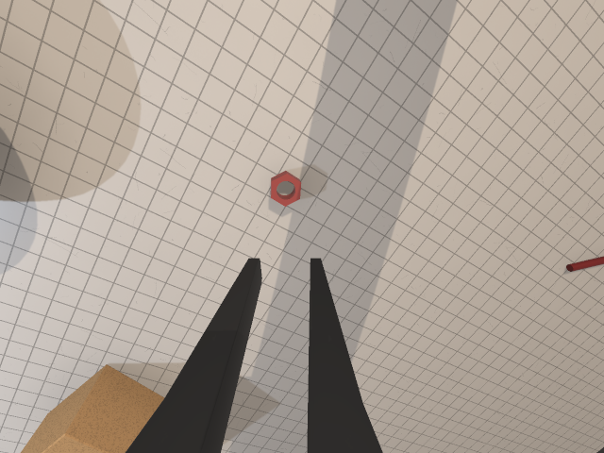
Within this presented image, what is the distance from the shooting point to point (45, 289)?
0.203 m

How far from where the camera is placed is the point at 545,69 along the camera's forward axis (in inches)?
7.56

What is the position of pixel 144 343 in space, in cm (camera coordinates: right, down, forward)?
(-12.5, 9.4, 23.1)

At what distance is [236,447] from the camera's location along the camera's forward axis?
0.292 metres

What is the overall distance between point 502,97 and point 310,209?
0.488 feet

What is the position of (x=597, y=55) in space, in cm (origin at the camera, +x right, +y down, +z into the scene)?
(19.7, -11.4, 19.3)

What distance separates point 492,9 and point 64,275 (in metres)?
0.324

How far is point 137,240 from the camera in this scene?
199 millimetres

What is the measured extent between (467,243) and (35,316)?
1.090 ft

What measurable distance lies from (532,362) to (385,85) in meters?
0.322

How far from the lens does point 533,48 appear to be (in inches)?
7.33

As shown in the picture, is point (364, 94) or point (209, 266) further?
point (209, 266)

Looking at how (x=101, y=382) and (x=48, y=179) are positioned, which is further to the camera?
(x=101, y=382)

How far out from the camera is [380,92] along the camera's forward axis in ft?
0.604

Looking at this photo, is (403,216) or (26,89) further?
(403,216)

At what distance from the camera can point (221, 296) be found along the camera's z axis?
0.736ft

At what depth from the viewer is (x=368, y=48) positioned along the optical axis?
6.84 inches
